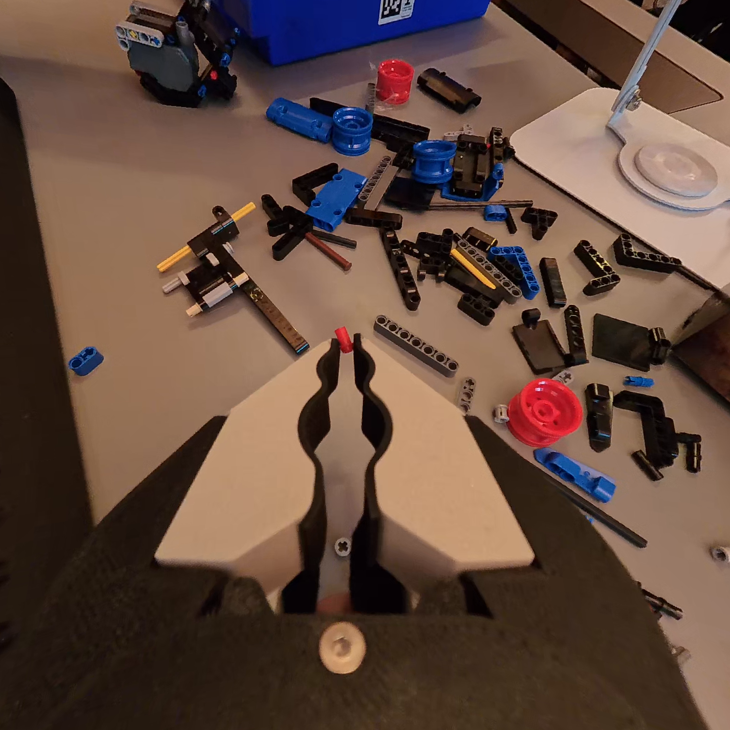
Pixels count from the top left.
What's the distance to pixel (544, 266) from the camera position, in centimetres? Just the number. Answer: 26.5
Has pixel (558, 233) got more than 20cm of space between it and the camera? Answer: Yes
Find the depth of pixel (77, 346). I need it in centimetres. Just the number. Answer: 20.7
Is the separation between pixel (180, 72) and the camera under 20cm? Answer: No
